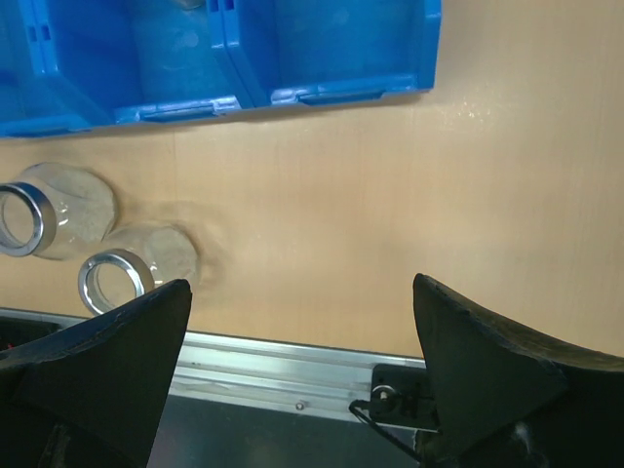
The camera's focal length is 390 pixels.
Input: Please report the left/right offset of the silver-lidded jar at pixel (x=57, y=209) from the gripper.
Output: Left: 23.3 cm.
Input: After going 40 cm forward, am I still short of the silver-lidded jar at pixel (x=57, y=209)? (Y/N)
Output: N.
